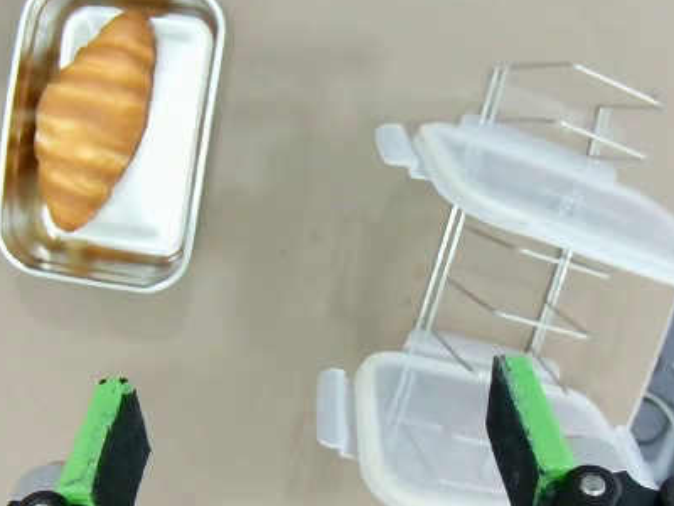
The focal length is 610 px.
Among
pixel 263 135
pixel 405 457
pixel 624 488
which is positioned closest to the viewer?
pixel 624 488

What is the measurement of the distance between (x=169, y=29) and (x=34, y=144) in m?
0.120

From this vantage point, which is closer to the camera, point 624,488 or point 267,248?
point 624,488

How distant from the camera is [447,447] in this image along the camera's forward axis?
1.152 feet

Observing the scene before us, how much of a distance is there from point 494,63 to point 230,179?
20.5 cm

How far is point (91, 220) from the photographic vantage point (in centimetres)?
37.3

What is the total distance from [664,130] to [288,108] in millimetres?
296

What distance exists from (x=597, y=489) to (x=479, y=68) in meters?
0.370

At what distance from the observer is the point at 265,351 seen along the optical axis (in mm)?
429

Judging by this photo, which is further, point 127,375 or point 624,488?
point 127,375

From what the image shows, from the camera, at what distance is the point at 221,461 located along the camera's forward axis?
438mm

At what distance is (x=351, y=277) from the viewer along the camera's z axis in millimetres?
428

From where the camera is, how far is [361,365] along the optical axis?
407mm

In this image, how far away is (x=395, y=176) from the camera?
16.57 inches

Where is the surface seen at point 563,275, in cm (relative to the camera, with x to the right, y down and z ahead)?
(17.0, 1.7, 43.8)

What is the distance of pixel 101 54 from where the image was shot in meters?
0.328

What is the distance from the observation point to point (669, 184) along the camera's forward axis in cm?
44.2

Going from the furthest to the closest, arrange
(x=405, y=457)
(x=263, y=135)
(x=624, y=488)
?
(x=263, y=135) > (x=405, y=457) > (x=624, y=488)

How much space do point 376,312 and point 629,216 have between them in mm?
187

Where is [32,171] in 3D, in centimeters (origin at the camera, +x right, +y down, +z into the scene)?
(-20.5, -5.5, 37.7)

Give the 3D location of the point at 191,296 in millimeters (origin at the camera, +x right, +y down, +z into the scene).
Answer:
(-102, 30, 418)

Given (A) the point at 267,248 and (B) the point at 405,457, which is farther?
(A) the point at 267,248

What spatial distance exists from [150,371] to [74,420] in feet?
0.250
